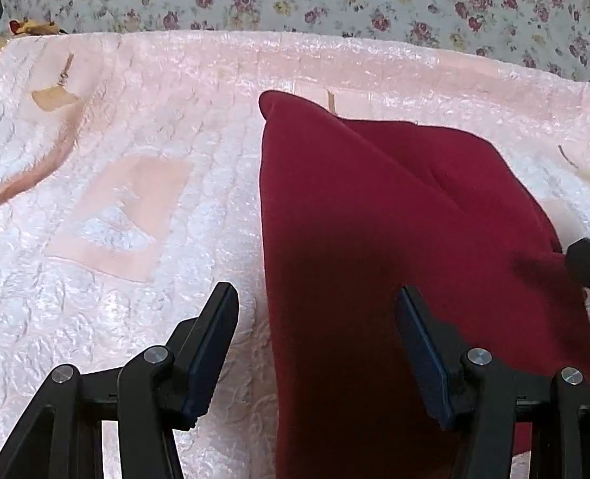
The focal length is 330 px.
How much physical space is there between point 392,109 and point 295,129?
25.3cm

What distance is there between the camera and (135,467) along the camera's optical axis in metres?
0.046

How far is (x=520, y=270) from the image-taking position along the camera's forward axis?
0.479 feet

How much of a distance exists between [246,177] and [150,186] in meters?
0.084

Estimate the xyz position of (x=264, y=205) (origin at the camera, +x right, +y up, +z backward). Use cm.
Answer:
(-1.6, 1.8, -17.5)

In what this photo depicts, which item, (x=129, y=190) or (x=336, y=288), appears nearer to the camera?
(x=336, y=288)

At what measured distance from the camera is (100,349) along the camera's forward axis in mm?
171

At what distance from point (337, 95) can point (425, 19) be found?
0.182 metres

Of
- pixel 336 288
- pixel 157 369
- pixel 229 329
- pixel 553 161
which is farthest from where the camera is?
pixel 553 161

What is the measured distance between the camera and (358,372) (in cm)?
12.3

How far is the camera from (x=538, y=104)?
1.245 ft

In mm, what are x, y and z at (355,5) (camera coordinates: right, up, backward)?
(80, 320, -374)

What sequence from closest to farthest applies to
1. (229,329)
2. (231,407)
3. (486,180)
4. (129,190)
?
(229,329) → (231,407) → (486,180) → (129,190)

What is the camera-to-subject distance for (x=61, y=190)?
10.30 inches

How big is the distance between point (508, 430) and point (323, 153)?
0.535ft

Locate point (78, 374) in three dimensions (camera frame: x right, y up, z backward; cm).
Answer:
(-5.7, -3.7, -7.0)

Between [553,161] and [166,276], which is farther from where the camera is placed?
[553,161]

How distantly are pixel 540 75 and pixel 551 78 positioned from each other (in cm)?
2.7

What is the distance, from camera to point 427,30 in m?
0.380

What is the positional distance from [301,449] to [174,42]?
0.467 metres

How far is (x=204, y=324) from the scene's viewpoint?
0.095 meters

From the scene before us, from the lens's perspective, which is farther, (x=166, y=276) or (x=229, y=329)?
(x=166, y=276)

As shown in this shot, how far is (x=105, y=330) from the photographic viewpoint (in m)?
0.179
